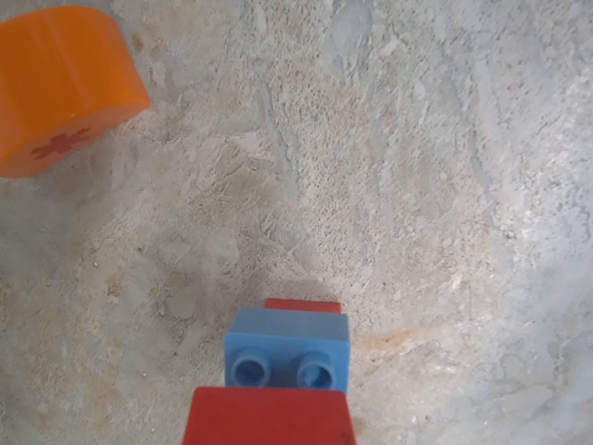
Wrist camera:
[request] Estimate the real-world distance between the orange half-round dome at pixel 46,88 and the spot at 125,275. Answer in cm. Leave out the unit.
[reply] 7.3
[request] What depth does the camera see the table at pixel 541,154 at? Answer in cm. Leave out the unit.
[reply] 16.2
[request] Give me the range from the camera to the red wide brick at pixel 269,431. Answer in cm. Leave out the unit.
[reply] 7.7
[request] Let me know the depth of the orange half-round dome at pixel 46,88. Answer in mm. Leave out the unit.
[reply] 139
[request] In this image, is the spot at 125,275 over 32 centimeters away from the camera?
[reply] No.
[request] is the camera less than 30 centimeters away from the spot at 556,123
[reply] Yes.
